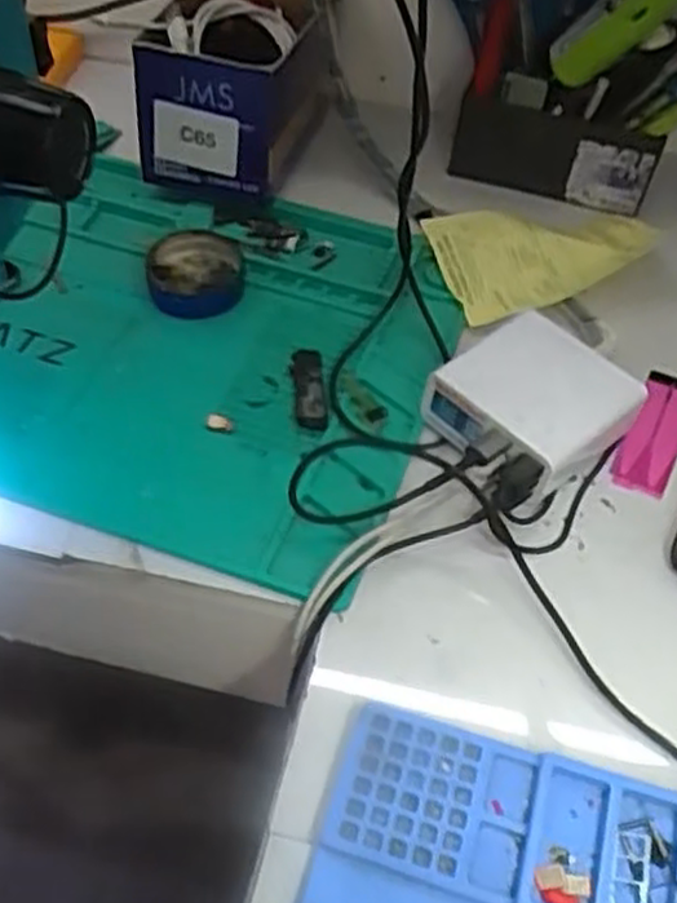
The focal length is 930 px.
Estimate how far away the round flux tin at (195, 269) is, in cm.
59.6
